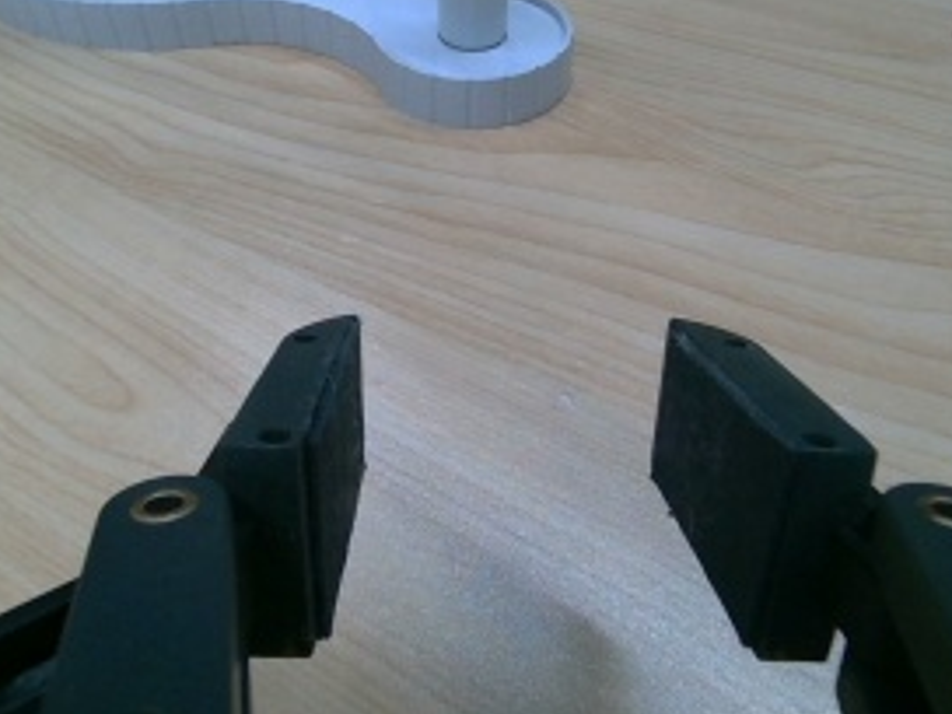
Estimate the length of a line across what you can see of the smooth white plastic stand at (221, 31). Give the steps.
Real size ≈ 17.2 cm
Endpoints: (33, 31), (572, 31)
Size in the image = 572 − 33 = 539 px
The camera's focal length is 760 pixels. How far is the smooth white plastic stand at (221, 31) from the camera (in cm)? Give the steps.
Distance from the camera = focal length × real size / size in the image = 760 × 17.2 / 539 = 24.3 cm
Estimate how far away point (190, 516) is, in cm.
6.5
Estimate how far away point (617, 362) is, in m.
0.158
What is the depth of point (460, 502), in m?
0.136
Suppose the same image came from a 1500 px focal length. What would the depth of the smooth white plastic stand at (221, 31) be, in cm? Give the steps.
Distance from the camera = focal length × real size / size in the image = 1500 × 17.2 / 539 = 47.9 cm
